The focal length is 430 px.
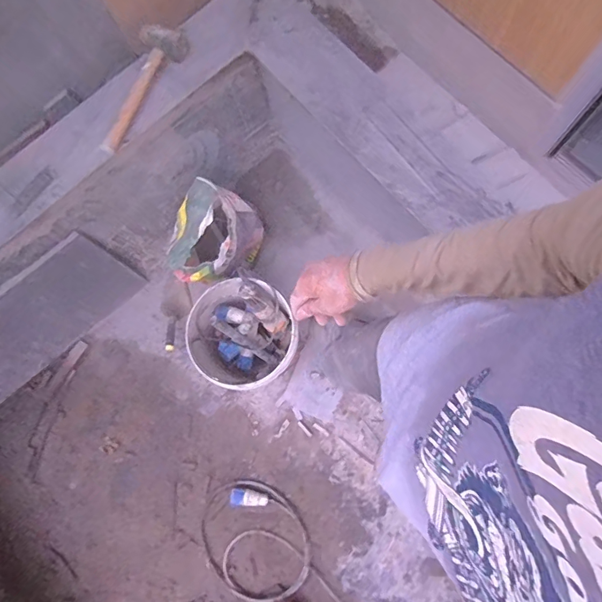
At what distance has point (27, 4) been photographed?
129.2 centimetres

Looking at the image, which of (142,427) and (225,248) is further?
(142,427)

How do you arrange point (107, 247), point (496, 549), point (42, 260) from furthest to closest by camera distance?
point (107, 247)
point (42, 260)
point (496, 549)

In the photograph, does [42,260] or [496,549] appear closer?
[496,549]

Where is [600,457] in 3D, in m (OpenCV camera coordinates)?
(0.118, 0.062, 0.169)

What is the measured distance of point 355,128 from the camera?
1.011 m

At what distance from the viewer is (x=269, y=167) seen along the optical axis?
62.32 inches

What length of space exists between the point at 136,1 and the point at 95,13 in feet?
0.529

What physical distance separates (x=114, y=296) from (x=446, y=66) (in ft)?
4.590

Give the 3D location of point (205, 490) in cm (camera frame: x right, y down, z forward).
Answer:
(-33.0, 65.5, 147.6)

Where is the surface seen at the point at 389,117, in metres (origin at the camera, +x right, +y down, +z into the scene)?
(0.208, -0.430, 1.003)

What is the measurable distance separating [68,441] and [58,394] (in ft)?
0.595

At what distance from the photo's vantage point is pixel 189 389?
156.1cm

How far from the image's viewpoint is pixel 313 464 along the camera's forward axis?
4.756ft

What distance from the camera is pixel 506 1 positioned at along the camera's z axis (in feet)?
3.290

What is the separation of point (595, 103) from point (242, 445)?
1.420 m

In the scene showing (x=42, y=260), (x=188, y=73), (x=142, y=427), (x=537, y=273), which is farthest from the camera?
(x=142, y=427)

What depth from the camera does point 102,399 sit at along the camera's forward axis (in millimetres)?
1601

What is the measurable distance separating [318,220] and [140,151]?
0.678 metres

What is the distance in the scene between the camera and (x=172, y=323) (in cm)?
156.9

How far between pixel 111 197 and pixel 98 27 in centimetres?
64.9

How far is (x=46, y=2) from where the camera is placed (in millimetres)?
1319

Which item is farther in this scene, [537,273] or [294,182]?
[294,182]
